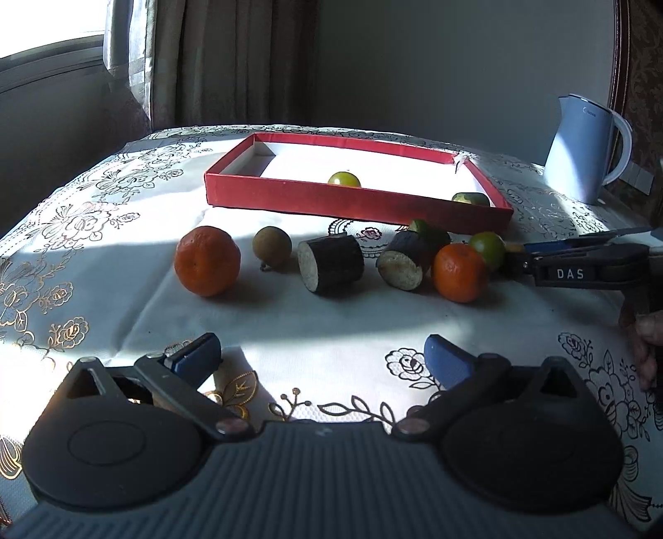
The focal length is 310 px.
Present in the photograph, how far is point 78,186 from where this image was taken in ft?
1.09

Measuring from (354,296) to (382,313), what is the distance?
0.076 feet

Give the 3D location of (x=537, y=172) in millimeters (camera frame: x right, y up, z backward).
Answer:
(534, 223, -609)

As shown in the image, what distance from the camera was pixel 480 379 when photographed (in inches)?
3.05

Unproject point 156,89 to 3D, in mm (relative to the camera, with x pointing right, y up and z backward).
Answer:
(-401, 415, -578)

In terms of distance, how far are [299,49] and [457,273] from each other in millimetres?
1287

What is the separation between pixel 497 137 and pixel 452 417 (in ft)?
4.79

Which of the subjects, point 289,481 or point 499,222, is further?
point 499,222

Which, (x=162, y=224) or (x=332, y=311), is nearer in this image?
(x=332, y=311)

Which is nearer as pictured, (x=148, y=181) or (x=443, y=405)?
(x=443, y=405)

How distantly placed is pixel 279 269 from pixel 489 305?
0.519ft

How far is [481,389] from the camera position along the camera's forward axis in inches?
2.84

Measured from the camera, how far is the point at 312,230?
0.888ft

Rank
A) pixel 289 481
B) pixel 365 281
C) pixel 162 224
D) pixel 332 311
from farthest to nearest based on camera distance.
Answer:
1. pixel 162 224
2. pixel 365 281
3. pixel 332 311
4. pixel 289 481

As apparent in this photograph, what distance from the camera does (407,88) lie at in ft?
3.77

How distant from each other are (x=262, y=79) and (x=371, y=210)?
2.823ft

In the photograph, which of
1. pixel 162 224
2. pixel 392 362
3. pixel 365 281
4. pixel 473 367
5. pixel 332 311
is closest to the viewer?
pixel 473 367

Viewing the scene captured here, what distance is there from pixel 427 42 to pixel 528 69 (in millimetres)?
471

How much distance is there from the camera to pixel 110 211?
277 mm

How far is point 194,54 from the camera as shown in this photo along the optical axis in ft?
1.95

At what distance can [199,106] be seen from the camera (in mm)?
677

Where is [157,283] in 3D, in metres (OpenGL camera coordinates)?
(-0.117, -0.015, -0.196)

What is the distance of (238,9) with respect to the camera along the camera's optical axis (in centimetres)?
66.5
